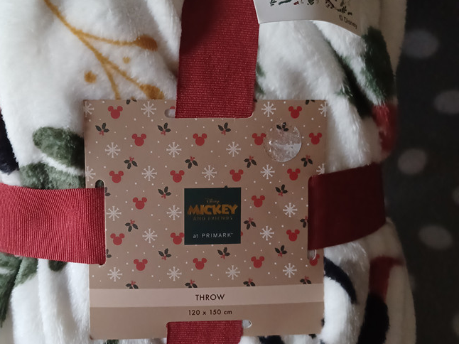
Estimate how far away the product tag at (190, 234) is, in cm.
28.1
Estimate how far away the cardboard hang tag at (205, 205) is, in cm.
28.1
